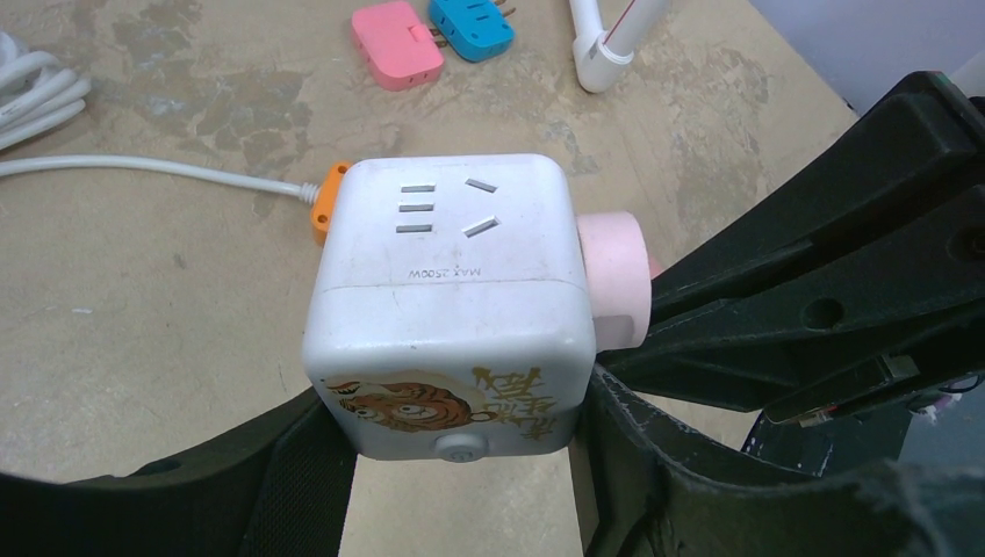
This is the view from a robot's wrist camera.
Does a 0.1 m opening suffice to grasp the white cube adapter across its width?
yes
I want to know how far the white cube adapter is from the camera. Answer in m.
0.092 m.
